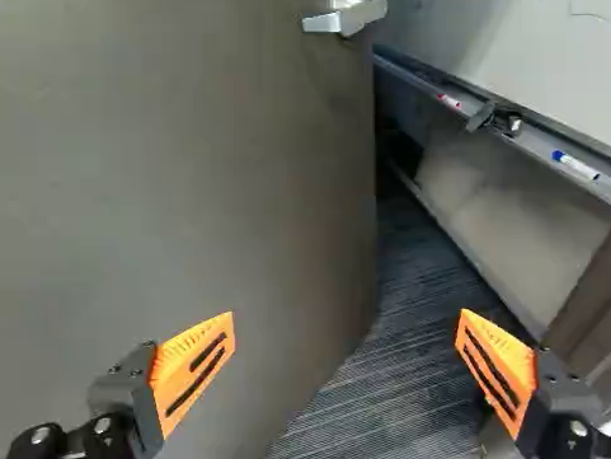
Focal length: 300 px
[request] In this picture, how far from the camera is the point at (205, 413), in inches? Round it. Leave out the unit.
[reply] 25
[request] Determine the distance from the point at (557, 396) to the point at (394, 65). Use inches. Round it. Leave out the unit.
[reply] 64
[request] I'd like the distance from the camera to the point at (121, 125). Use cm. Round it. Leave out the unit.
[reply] 37
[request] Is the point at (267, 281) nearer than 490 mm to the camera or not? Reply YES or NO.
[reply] NO.
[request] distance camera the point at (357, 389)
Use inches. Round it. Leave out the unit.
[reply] 39
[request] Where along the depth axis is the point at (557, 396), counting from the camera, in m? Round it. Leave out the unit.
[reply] 0.10
